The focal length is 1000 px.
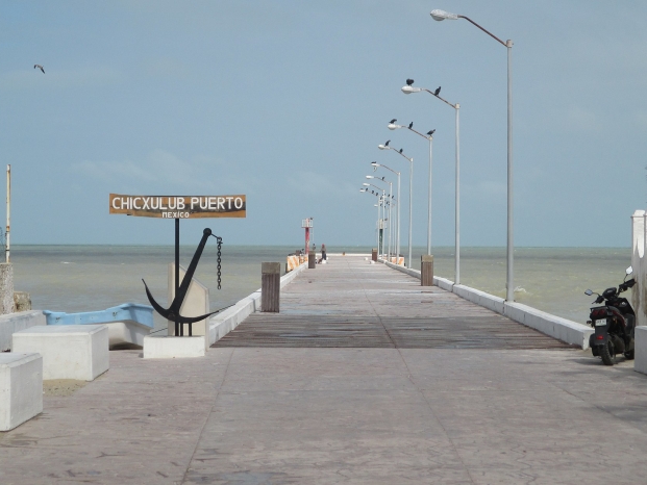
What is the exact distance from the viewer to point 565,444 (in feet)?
30.5

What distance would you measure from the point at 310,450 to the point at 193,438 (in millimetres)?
1260

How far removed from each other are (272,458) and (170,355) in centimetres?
790

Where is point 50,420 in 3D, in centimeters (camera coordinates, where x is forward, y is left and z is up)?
(1043, 287, -188)

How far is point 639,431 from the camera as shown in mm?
10015

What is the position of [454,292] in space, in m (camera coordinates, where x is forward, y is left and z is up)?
(38.56, -5.06, -1.95)

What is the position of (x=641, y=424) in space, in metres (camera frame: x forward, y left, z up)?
(10.42, -3.30, -1.89)

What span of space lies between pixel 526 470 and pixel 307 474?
1804 millimetres

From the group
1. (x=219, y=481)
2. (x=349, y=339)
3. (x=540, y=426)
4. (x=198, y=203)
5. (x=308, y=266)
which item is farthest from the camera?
(x=308, y=266)

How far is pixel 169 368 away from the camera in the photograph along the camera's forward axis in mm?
14915

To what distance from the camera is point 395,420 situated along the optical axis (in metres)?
10.5

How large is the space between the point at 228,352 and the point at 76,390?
4969mm

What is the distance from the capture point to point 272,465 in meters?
8.39

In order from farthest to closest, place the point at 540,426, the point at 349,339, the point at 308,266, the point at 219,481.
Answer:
the point at 308,266 → the point at 349,339 → the point at 540,426 → the point at 219,481

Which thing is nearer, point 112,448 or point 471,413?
point 112,448

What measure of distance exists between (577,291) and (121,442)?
5689 cm

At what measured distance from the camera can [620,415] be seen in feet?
35.8

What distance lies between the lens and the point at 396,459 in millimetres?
8641

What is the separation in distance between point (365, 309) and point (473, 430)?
1902cm

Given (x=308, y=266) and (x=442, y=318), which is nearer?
(x=442, y=318)

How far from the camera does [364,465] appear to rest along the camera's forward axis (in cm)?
838

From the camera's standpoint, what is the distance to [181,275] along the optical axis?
17.4 m
